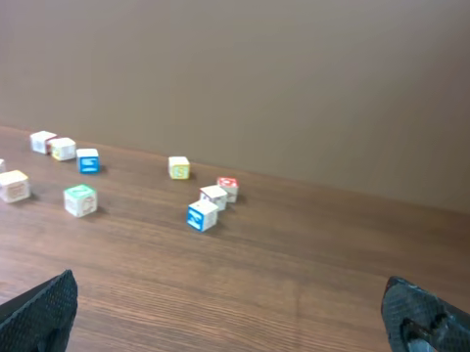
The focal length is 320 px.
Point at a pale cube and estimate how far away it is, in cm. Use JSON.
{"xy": [201, 209], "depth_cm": 43.3}
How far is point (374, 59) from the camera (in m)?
0.538
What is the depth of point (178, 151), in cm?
64.6
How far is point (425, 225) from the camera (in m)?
0.559
